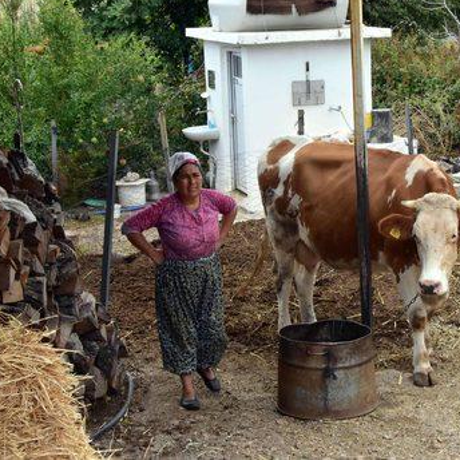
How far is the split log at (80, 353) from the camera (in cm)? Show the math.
Edge pixels: (69, 335), (90, 373)
Actual size: about 28.3 cm
Apparent size = sqrt((90 - 69)^2 + (373 - 335)^2) = 43 px
Focal length: about 1130 px
Distance from the camera = focal length * actual size / apparent size = 1130 * 28.3 / 43 = 743.7 cm
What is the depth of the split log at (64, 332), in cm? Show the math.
Edge pixels: (67, 315), (59, 348)
Actual size: about 22.0 cm
Apparent size = sqrt((67 - 59)^2 + (348 - 315)^2) = 34 px
Distance from the camera = focal length * actual size / apparent size = 1130 * 22.0 / 34 = 731.2 cm
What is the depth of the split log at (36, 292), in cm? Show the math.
Edge pixels: (39, 275), (42, 314)
Actual size: about 24.6 cm
Apparent size = sqrt((42 - 39)^2 + (314 - 275)^2) = 39 px
Distance from the camera = focal length * actual size / apparent size = 1130 * 24.6 / 39 = 712.8 cm
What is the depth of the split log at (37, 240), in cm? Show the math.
Edge pixels: (39, 223), (39, 262)
Actual size: about 24.7 cm
Apparent size = 262 - 223 = 39 px
Distance from the camera = focal length * actual size / apparent size = 1130 * 24.7 / 39 = 715.7 cm
